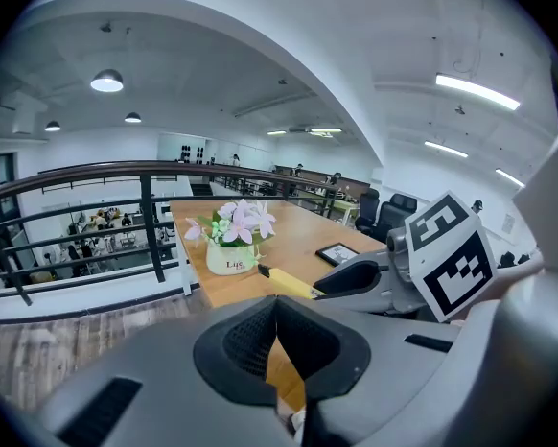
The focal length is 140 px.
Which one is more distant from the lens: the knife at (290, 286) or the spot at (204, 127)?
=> The spot at (204, 127).
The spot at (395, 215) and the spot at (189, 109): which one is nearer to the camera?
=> The spot at (395, 215).
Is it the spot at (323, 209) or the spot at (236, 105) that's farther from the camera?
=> The spot at (236, 105).
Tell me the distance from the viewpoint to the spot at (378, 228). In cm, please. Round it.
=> 176 centimetres.
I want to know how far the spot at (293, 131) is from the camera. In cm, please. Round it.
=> 529 centimetres.
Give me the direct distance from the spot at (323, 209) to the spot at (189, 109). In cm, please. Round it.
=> 543 centimetres.
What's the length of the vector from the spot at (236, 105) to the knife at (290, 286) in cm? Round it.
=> 607 centimetres.
